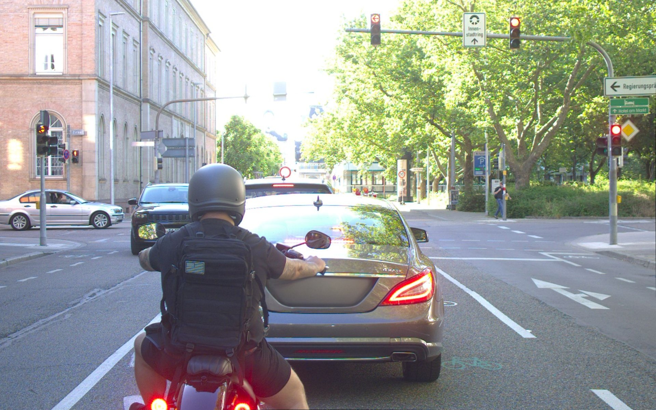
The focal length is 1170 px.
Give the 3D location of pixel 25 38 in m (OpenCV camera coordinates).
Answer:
(-12.40, -6.64, 48.31)

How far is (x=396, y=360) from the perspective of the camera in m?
8.02

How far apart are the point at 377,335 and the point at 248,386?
303cm

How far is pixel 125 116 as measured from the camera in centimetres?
5335

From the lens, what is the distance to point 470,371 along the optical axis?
969 cm

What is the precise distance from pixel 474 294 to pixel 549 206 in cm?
3862

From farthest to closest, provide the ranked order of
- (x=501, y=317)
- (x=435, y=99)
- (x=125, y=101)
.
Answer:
(x=435, y=99), (x=125, y=101), (x=501, y=317)

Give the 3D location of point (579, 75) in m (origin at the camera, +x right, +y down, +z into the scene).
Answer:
(12.35, -6.08, 57.00)

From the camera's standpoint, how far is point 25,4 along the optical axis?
48.2 m

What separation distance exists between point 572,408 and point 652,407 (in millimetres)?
573

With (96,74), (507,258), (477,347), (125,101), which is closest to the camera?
(477,347)

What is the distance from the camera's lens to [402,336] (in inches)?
312

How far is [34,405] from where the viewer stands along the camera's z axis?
27.1 feet

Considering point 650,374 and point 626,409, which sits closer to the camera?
point 626,409

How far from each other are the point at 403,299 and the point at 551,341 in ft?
12.9

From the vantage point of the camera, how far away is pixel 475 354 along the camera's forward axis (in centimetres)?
1063

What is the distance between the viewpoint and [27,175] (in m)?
48.4

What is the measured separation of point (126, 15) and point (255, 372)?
50.0 metres

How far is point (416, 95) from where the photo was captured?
6975cm

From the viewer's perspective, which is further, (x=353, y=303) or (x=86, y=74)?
(x=86, y=74)

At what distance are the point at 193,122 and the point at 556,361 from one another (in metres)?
66.5

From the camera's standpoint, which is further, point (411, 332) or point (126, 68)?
point (126, 68)

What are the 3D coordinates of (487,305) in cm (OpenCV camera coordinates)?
(208, 134, 1505)
